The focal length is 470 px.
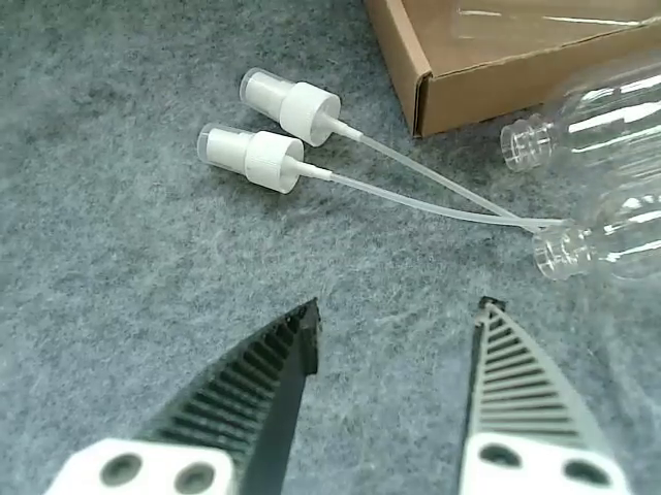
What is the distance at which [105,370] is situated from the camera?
187 mm

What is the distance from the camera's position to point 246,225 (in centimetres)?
19.9

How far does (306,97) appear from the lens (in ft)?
0.624

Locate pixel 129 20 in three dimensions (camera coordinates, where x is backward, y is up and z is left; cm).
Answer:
(-24.2, 11.8, 10.4)

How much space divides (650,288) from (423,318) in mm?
83

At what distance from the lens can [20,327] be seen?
0.647ft

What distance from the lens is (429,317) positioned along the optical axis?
0.178 m

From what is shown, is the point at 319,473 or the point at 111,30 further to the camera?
the point at 111,30

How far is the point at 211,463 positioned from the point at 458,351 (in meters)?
0.118

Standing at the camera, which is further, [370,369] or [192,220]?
[192,220]

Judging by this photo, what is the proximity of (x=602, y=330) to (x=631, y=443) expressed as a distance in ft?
0.127

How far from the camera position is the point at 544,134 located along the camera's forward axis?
0.551ft

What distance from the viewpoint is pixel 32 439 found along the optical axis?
18.2 centimetres

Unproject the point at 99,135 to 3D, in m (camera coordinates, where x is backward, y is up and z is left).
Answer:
(-0.222, 0.053, 0.109)

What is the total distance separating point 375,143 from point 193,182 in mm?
82

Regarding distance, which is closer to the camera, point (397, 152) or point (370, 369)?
point (370, 369)

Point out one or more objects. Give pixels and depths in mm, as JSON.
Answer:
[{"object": "cardboard box", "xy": [454, 88], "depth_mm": 170}]

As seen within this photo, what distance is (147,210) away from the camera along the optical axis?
207 mm
